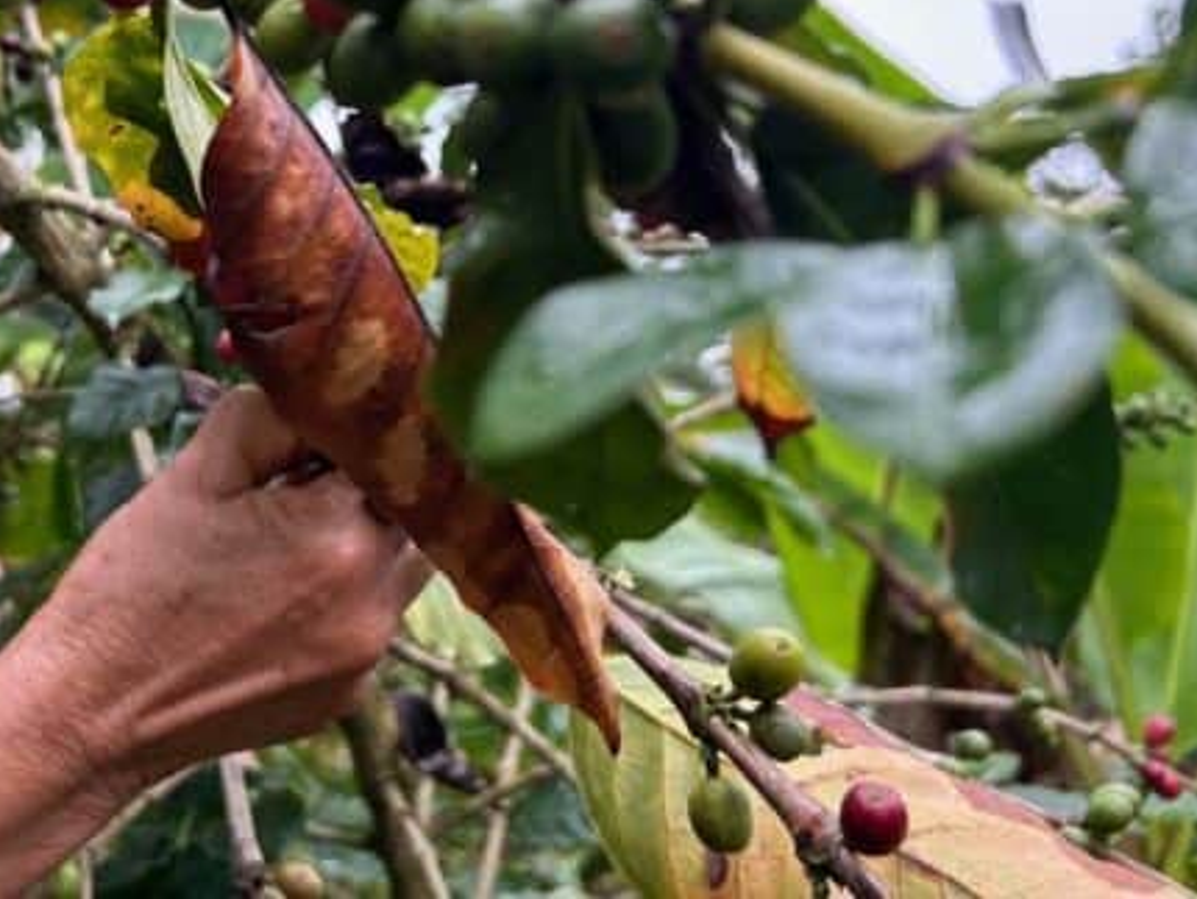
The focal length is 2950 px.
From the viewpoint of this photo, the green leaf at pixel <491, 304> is 40.5 cm away.
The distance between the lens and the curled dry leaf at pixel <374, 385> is 48.5 cm.
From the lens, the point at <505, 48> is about 39.1 cm away.
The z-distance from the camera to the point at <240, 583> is 59.6 cm.
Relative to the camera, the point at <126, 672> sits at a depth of 61.4 cm.
